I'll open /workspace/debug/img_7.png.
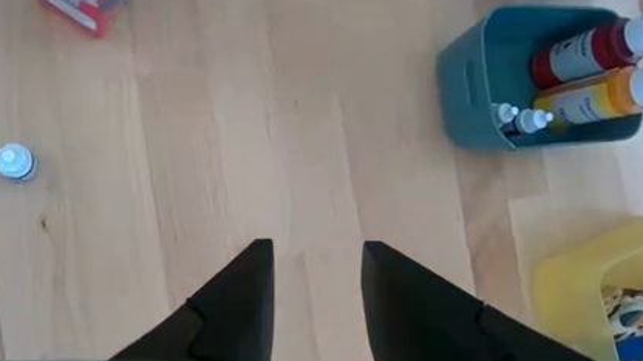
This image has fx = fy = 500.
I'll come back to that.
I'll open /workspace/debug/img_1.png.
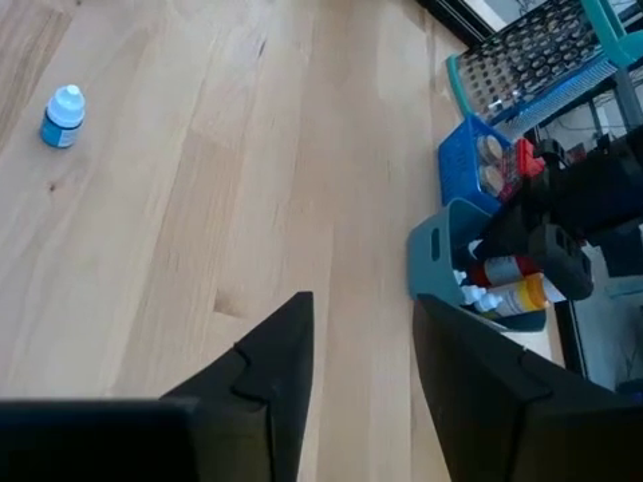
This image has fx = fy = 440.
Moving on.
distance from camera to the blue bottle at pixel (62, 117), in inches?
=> About 9.4 inches.
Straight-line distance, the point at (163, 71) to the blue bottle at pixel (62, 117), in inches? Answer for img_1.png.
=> About 4.4 inches.
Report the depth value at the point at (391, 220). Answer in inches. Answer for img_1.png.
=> About 17.1 inches.
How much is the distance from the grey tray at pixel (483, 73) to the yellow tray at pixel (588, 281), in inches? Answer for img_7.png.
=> About 6.8 inches.
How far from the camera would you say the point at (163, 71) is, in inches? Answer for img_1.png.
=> About 13.0 inches.
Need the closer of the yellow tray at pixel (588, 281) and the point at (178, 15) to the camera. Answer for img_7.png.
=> The point at (178, 15).
